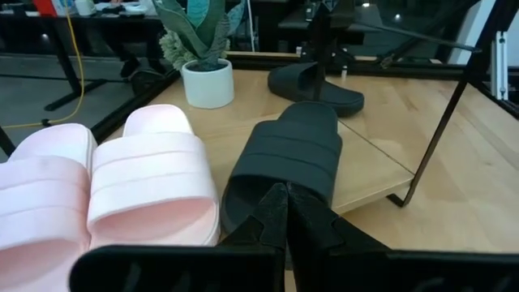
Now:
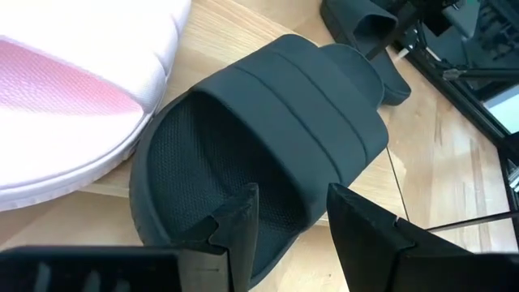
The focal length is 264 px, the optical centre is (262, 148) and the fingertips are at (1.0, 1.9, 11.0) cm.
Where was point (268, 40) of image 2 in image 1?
[251, 132]
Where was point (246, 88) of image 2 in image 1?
[254, 159]
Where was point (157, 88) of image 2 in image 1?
[213, 188]
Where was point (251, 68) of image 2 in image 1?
[253, 151]
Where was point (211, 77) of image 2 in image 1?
[235, 168]
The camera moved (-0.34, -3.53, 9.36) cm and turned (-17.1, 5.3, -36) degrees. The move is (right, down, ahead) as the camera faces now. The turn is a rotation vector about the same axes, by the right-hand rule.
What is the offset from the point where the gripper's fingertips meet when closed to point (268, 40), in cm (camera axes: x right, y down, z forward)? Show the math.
Match in image 1: (251, 132)
Lens distortion: small
Without the rotation = (251, 132) rotated by (17.1, -5.3, 36) degrees = (264, 42)
Disparity in x = 264 − 268 = -4 px, too small to triangulate
Estimated depth ≈ 23.9 cm
Right of the camera = (x − centre x) × depth / focal length = (268 − 262) × 23.9 / 264 = 0.5 cm
Down from the camera = (y − centre y) × depth / focal length = (40 − 148) × 23.9 / 264 = -9.8 cm
From the fingertips = (right, down, depth) − fingertips = (0.5, -9.8, 23.9) − (1.0, 1.9, 11.0) = (-0.5, -11.7, 12.9) cm
Would the fingertips close on that exact spot? no
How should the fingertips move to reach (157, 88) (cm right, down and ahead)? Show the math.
Match in image 1: (213, 188)
Lens distortion: small
Without the rotation = (213, 188) rotated by (17.1, -5.3, 36) degrees = (197, 68)
Disparity in x = 197 − 157 = 40 px
Pixels from centre = 197 − 262 = -65 px
Depth = (focal length × move right − pixels from centre × move ahead) / disparity = (264 × (-0.34) − (-65) × 9.36) / 40 = (-89.76 − (-608.4)) / 40 = 518.64 / 40 = 13.0 cm
Right of the camera = (x − centre x) × depth / focal length = (157 − 262) × 13.0 / 264 = -5.2 cm
Down from the camera = (y − centre y) × depth / focal length = (88 − 148) × 13.0 / 264 = -3.0 cm
From the fingertips = (right, down, depth) − fingertips = (-5.2, -3.0, 13.0) − (1.0, 1.9, 11.0) = (-6.2, -4.9, 2.0) cm
Would the fingertips close on that exact spot? no
